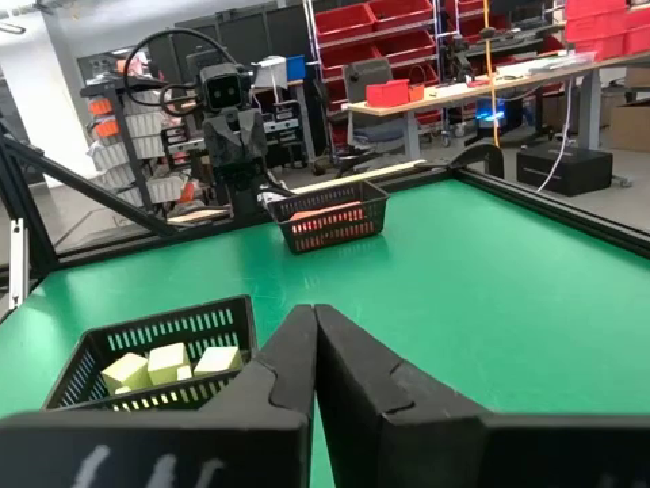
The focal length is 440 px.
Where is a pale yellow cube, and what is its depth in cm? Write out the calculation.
Position in the image: (222, 358)
Endpoints: (198, 363), (240, 354)
Size in the image = √((240 − 198)² + (363 − 354)²) = 43 px
Physical size ≈ 3.3 cm
Depth = focal length × physical size ÷ size in the image = 440 × 3.3 ÷ 43 = 33.8 cm
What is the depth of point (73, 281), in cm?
67.9
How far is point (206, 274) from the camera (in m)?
0.594
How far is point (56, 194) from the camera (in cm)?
391.0
